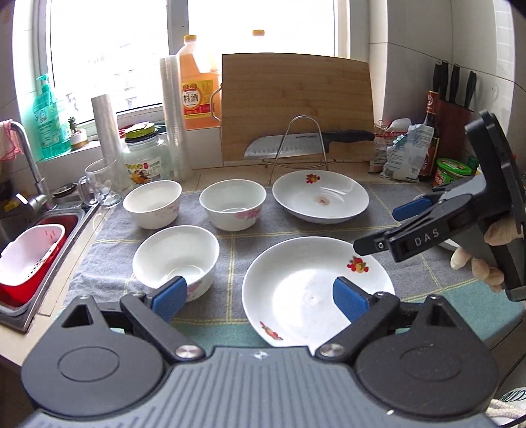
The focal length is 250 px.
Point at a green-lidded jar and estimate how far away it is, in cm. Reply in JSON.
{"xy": [450, 170], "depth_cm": 44.5}
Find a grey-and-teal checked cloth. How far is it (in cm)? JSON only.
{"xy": [212, 320], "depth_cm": 27.0}
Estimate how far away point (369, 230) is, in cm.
39.5
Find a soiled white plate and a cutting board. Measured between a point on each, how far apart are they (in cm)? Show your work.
Soiled white plate: at (313, 195), depth ~ 48.0 cm
Cutting board: at (267, 90), depth ~ 48.1 cm
Difference across the image ~ 25.0 cm
Depth difference = 48.1 - 48.0 = 0.1 cm
Straight-line distance = sqrt(difference across the image**2 + depth difference**2) = sqrt(25.0**2 + 0.1**2) = 25.0 cm
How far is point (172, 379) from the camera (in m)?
0.046
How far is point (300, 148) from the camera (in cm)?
50.8
